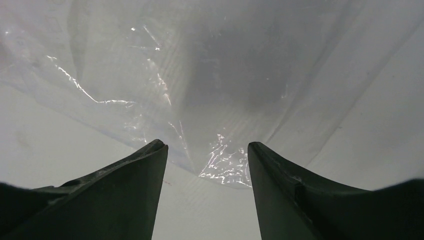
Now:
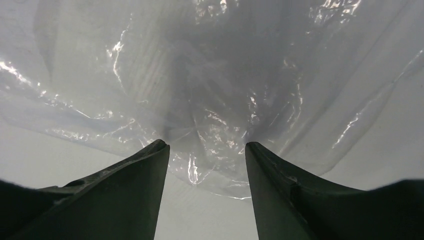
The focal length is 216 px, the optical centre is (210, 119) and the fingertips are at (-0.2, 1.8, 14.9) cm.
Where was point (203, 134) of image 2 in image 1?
[208, 126]
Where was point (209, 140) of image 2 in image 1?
[212, 131]
